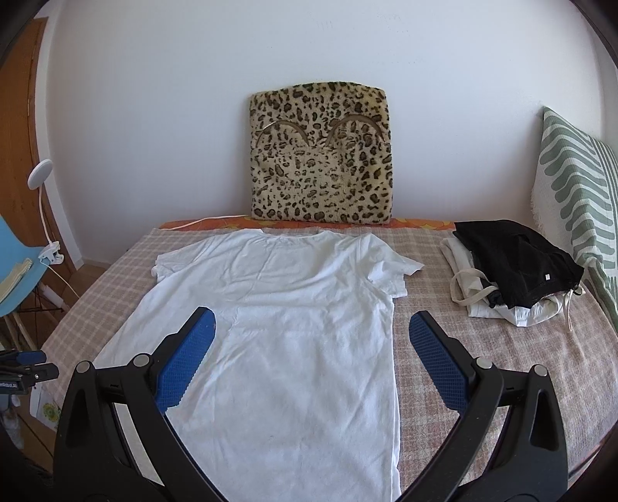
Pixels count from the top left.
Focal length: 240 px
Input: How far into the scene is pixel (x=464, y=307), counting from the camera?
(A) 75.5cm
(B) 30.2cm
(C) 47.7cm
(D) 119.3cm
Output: B
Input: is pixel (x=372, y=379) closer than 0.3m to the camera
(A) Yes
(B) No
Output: A
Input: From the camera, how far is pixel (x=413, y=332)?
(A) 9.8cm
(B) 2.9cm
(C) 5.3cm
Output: A
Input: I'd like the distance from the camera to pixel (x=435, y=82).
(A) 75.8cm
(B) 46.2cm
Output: B
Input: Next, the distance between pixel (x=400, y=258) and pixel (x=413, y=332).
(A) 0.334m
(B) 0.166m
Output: A
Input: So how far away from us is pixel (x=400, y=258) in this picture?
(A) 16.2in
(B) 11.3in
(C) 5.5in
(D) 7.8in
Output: A
